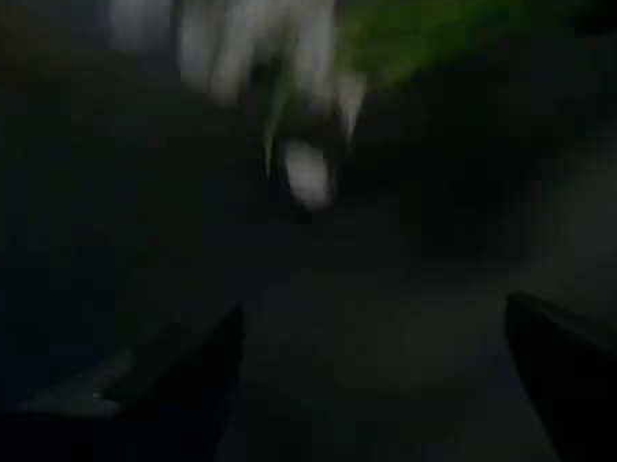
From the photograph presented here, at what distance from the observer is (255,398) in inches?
9.15

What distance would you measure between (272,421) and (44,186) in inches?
7.07

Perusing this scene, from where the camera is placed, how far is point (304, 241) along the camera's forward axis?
0.262 m

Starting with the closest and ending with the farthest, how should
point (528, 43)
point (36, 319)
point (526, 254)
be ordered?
1. point (36, 319)
2. point (526, 254)
3. point (528, 43)

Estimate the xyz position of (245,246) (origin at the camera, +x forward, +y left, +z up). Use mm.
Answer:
(257, 36, -9)

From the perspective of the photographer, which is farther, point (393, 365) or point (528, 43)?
point (528, 43)

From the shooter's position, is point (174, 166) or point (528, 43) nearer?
point (174, 166)

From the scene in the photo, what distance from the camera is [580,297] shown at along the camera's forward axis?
272mm

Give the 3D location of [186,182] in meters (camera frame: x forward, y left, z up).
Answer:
(0.265, 0.071, 0.028)

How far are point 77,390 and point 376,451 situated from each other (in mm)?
205

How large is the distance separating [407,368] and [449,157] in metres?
0.140

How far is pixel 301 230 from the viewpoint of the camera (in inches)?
10.40

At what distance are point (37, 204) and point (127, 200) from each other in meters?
0.047

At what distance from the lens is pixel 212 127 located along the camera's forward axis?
0.911 feet

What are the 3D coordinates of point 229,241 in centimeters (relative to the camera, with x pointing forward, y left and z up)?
(25.7, 4.5, -0.6)

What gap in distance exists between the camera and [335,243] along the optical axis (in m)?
0.264

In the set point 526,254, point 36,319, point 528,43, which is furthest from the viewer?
point 528,43

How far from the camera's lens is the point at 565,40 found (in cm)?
33.8

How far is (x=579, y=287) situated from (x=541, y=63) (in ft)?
0.571

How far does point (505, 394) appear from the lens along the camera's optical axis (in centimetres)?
24.8

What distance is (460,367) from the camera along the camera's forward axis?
25.0 centimetres

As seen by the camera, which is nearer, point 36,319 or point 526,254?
point 36,319

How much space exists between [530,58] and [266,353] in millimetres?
291
